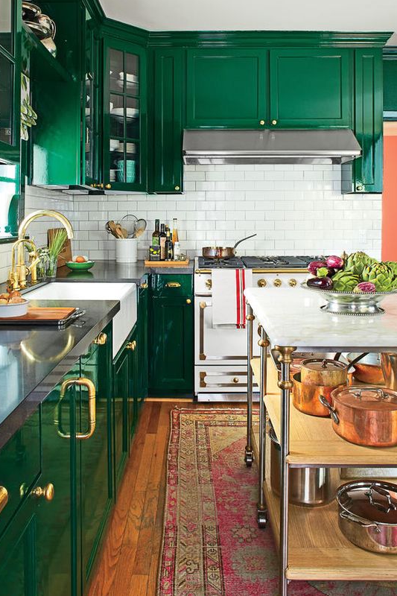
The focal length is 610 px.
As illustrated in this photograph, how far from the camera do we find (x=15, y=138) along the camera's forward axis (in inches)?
83.6

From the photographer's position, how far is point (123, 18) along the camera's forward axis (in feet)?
14.1

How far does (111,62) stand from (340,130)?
5.78ft

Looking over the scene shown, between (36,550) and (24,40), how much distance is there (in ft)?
7.45

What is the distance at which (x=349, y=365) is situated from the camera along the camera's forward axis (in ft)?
7.62

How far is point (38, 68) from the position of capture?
3386mm

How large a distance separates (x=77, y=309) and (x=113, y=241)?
9.33 feet

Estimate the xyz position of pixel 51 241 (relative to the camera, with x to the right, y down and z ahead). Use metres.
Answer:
(-1.00, -0.39, 4.17)

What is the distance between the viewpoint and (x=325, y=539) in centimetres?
210

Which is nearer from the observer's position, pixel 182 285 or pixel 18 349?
pixel 18 349

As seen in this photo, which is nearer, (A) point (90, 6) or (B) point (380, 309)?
(B) point (380, 309)

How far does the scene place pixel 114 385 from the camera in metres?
2.56

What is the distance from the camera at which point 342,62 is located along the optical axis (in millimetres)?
4666

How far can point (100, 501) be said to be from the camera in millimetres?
2263

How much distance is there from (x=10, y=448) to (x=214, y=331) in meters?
3.36

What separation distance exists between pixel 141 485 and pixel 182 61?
3.14 m

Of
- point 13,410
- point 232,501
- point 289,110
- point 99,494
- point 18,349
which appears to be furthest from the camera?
point 289,110

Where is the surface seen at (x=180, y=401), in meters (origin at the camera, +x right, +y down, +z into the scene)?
(-0.13, 0.76, 4.49)

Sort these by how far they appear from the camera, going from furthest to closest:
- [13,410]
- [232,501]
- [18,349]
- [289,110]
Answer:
[289,110] → [232,501] → [18,349] → [13,410]

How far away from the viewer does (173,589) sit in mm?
2178

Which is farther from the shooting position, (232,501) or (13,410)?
(232,501)

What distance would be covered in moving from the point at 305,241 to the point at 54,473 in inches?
154

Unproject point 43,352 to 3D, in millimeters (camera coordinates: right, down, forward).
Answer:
(-395, 138, 1558)
